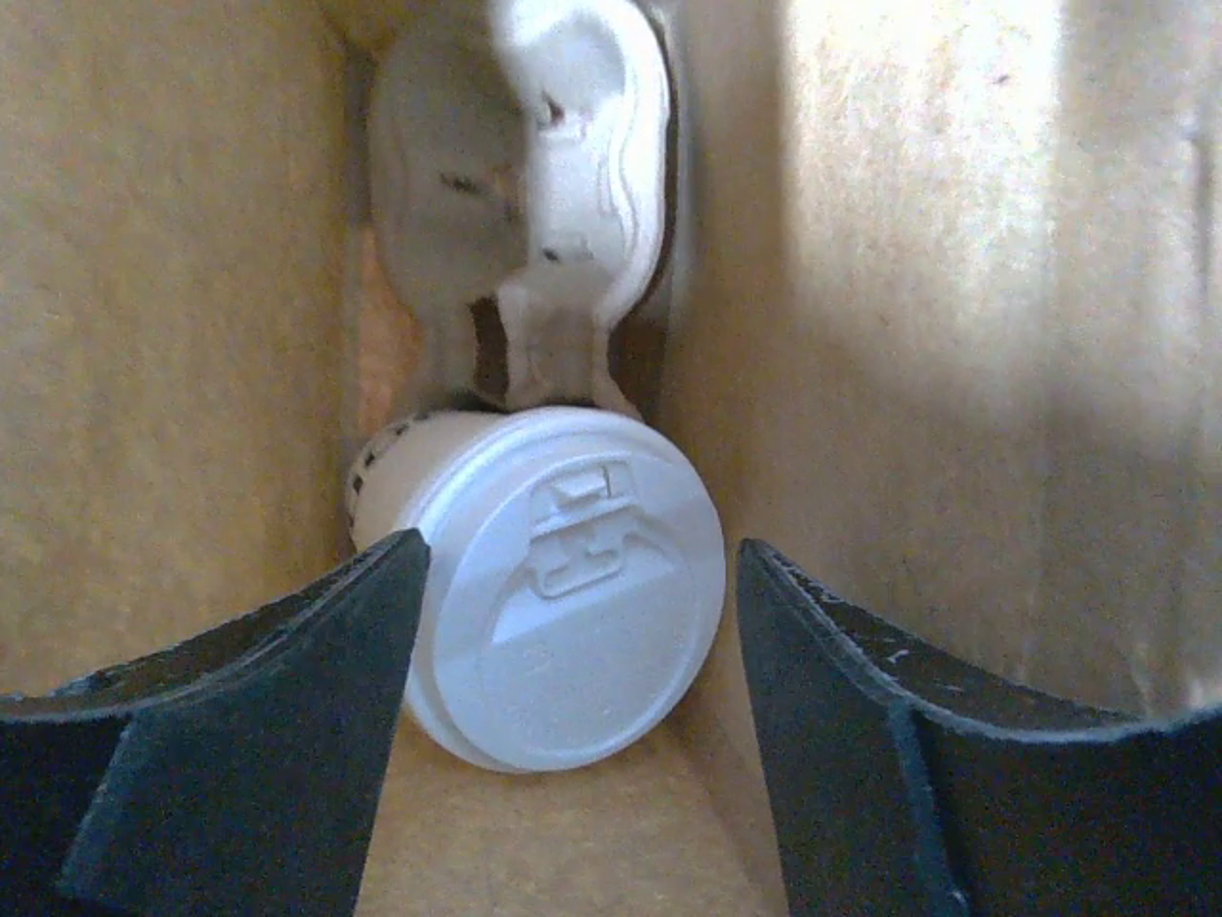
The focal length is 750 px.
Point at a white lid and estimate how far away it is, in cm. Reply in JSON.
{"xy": [575, 593], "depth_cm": 16.3}
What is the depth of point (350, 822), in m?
0.11
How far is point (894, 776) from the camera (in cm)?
6.7
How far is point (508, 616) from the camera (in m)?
0.16
